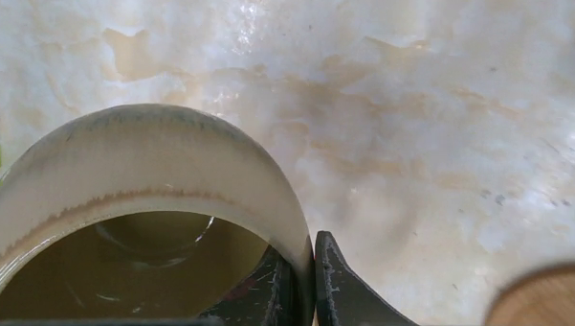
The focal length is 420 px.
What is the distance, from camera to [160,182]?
0.098 meters

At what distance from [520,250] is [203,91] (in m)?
0.185

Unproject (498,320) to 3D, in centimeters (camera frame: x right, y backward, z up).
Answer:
(10.9, -20.2, -8.1)

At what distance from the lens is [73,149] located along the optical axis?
0.107 meters

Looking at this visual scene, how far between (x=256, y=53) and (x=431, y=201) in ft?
0.380

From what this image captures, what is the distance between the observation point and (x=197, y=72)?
230 millimetres

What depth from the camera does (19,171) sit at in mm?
109

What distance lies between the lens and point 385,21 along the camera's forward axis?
187 mm

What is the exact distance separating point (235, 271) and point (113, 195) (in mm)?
74

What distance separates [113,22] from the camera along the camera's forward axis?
24.1 cm

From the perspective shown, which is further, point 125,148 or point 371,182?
point 371,182

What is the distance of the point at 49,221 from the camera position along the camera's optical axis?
0.093 m

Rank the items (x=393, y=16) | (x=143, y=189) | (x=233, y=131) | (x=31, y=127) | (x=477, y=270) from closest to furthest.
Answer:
(x=143, y=189) → (x=233, y=131) → (x=393, y=16) → (x=477, y=270) → (x=31, y=127)

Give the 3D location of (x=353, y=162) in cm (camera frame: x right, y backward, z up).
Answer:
(3.4, -21.3, 0.0)

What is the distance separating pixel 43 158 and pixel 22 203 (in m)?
0.013

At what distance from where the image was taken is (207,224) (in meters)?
0.167

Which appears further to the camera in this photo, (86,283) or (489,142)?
(489,142)

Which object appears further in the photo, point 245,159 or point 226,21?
point 226,21

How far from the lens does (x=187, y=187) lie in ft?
0.325

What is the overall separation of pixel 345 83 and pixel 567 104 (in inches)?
3.86

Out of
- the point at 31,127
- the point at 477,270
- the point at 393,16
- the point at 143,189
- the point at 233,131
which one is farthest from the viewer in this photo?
the point at 31,127

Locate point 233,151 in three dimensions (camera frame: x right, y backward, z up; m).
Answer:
(-0.014, -0.115, 0.003)
